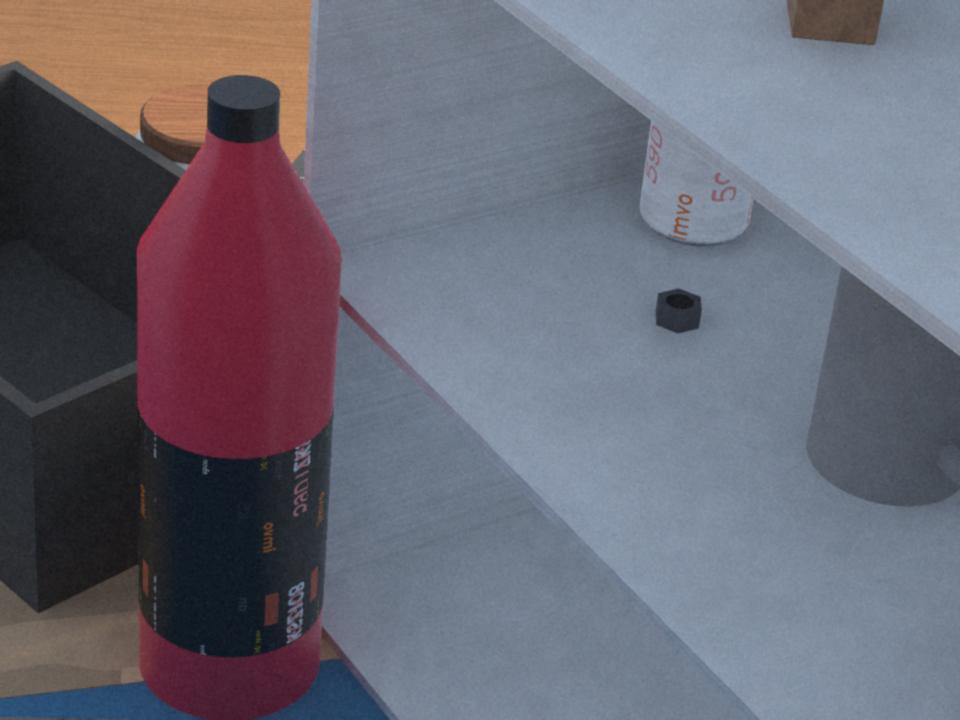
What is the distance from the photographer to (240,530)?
3.360 feet

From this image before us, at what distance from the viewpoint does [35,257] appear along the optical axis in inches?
55.25

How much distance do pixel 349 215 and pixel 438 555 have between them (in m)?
0.223

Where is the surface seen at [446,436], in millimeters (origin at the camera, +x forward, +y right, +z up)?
(1162, -17, -39)

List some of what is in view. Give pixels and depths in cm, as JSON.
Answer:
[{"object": "nut", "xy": [678, 310], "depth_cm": 102.3}]

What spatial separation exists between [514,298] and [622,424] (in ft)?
0.335

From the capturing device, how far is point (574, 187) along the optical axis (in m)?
1.118

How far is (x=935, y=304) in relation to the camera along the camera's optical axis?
69.2 cm

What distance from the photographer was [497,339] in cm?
101.0

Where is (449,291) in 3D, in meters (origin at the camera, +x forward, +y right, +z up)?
(1.040, -0.014, 0.031)

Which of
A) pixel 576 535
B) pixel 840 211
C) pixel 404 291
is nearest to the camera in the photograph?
pixel 840 211

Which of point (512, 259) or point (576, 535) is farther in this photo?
point (512, 259)

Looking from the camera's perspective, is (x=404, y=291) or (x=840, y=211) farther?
(x=404, y=291)

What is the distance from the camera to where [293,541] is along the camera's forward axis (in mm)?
1042

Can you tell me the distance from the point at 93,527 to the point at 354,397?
0.148m

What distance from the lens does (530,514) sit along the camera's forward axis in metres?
1.227

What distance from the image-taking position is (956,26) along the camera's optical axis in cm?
85.5

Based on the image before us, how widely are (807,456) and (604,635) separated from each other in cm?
22.9
